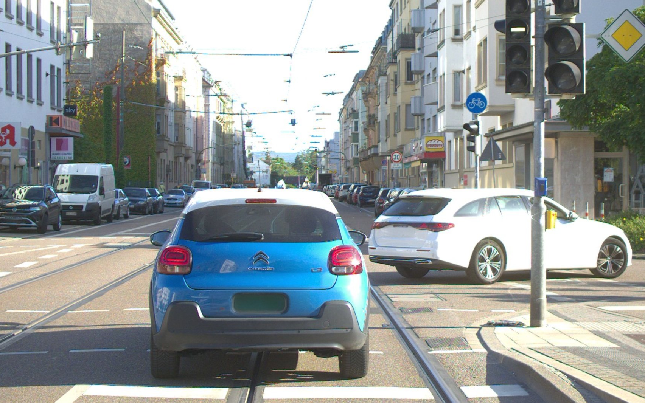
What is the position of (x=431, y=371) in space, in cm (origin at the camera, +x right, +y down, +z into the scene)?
(92, 143, 1102)

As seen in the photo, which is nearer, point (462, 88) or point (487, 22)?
point (487, 22)

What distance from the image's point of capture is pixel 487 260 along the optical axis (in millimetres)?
19691

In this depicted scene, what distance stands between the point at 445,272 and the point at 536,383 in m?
10.6

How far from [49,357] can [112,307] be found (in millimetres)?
4723

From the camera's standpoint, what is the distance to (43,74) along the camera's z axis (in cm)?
5862

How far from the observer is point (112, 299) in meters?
17.3

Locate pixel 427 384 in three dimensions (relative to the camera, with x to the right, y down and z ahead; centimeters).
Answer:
(82, 143, 1022)

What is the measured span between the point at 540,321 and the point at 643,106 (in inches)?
622

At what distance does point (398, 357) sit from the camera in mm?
11684

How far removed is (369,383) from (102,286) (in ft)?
34.9

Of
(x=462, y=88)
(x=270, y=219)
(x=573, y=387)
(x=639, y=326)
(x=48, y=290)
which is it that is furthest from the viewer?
(x=462, y=88)

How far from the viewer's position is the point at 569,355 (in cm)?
1134

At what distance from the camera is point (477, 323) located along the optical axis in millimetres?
14391

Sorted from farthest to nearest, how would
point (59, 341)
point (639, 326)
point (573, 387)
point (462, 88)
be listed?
point (462, 88), point (639, 326), point (59, 341), point (573, 387)

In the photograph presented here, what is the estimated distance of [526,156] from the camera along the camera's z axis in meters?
47.0

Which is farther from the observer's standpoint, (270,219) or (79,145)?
(79,145)

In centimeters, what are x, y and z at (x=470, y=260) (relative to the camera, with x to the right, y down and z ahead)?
(223, 89, 1958)

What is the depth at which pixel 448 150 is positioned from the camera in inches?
2787

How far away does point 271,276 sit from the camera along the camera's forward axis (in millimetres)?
9272

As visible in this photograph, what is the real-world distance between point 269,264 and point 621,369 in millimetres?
2930

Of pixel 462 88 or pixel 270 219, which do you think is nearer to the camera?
pixel 270 219

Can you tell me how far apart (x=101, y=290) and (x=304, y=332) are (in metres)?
10.1
